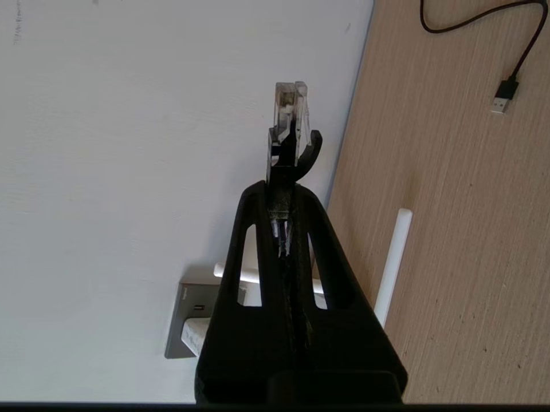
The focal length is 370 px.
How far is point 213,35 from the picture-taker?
1.306 feet

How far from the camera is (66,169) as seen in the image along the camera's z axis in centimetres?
33.5

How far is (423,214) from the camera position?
42.8 cm

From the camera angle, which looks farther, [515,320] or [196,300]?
[196,300]

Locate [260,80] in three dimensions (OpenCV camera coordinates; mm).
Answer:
(-18, -148, 440)

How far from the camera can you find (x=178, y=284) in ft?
1.368

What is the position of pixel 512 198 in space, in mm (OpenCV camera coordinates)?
(221, -7, 364)

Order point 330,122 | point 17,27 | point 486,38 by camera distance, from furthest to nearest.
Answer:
point 330,122 → point 486,38 → point 17,27

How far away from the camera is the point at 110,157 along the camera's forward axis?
0.356 m

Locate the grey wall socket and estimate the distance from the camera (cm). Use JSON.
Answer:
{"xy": [177, 323], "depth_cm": 41.7}

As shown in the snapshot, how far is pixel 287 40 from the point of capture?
0.453m

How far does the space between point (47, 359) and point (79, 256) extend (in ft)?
0.356

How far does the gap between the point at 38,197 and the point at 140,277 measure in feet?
0.424

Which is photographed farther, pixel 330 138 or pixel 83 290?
pixel 330 138

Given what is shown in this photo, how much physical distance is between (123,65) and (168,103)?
0.055m

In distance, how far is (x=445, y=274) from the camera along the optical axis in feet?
1.300

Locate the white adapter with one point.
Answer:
(195, 337)

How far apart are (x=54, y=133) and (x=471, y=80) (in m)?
0.422

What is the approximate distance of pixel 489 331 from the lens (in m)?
0.353
